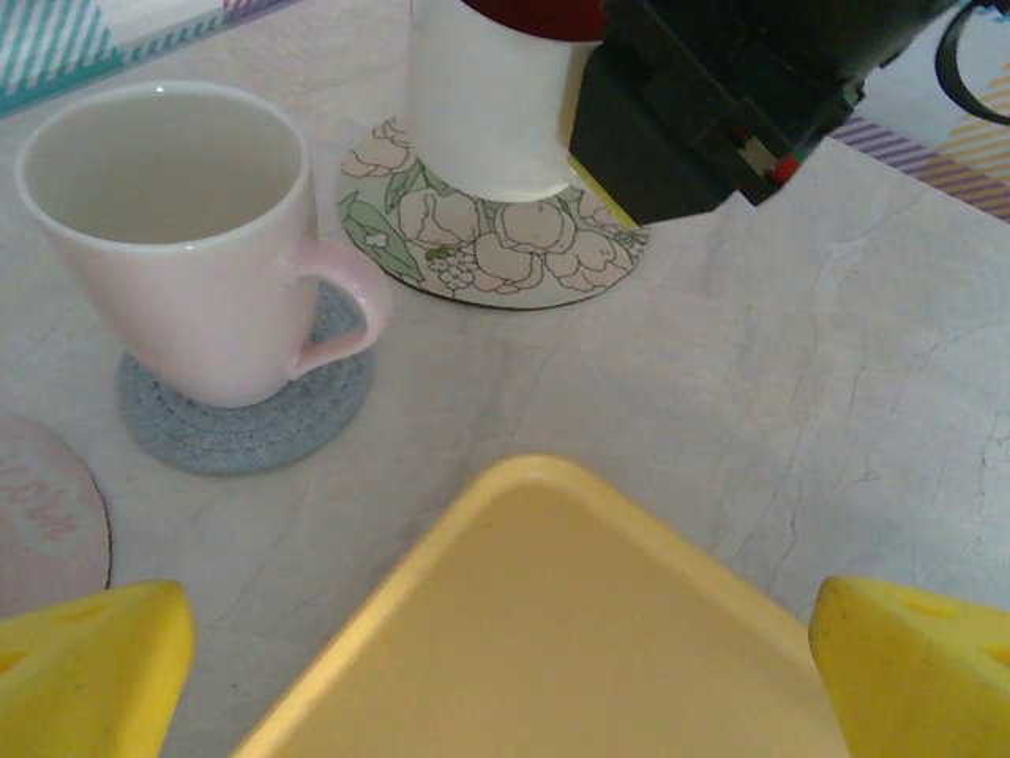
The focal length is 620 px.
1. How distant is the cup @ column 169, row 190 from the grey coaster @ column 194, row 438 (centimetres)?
About 9.5 cm
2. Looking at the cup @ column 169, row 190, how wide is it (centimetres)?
About 7.6 cm
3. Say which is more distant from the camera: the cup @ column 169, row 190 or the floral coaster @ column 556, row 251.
The floral coaster
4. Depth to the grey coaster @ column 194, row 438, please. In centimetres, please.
About 24.6 cm
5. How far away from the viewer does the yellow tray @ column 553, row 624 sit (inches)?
About 8.8 in
